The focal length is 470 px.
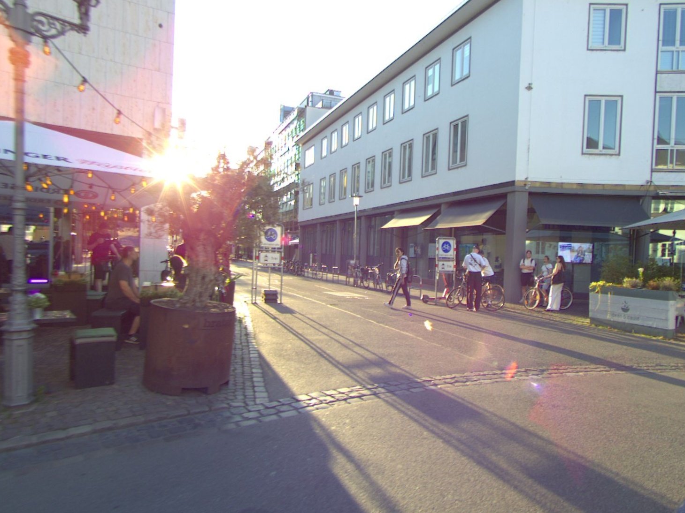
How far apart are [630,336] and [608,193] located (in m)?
8.82

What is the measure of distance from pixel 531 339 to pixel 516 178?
9129 millimetres

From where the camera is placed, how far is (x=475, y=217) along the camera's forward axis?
17495mm

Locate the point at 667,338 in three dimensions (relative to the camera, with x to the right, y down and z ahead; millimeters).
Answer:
(6667, 1627, 9723)

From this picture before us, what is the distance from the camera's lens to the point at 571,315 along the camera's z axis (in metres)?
13.0

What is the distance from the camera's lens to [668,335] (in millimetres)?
10063

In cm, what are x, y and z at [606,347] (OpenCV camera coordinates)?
(461, 153, 823)

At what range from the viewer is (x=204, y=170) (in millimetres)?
4927

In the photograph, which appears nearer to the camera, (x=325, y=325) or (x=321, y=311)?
(x=325, y=325)

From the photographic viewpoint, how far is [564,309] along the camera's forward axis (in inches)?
550

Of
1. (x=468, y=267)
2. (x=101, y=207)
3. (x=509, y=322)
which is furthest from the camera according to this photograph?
(x=468, y=267)

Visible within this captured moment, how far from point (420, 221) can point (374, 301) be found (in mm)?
11605

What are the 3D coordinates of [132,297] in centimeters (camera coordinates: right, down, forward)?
(-320, 60, 703)

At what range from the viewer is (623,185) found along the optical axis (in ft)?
53.9

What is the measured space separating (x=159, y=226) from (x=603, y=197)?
16200 mm

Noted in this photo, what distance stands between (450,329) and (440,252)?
19.8ft

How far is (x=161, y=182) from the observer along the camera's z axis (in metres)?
4.63

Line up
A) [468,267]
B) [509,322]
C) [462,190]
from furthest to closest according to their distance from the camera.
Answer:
[462,190], [468,267], [509,322]

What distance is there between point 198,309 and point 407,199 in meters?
19.8

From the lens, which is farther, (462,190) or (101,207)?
(462,190)

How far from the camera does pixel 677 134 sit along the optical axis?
16.3 meters

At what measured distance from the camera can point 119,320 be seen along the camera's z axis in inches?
257

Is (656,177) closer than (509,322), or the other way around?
(509,322)
